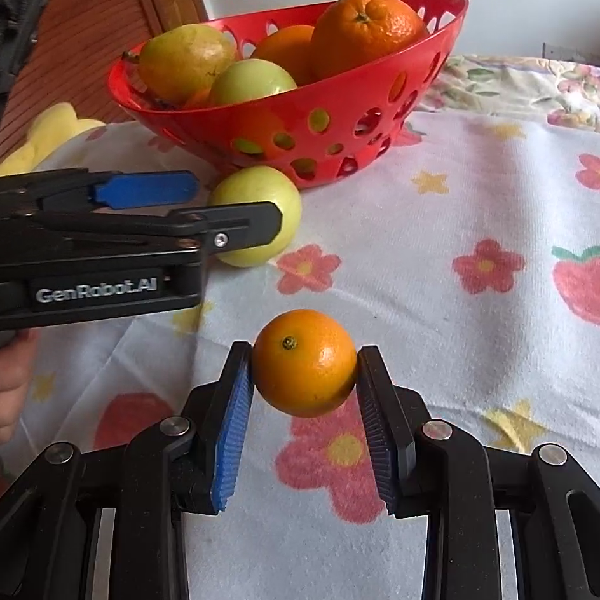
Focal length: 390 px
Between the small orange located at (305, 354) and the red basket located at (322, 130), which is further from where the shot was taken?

The red basket.

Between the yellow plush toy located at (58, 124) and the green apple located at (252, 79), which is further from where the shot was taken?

The yellow plush toy.

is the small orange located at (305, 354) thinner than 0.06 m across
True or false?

True.

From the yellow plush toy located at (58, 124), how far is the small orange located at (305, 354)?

70.2 cm.

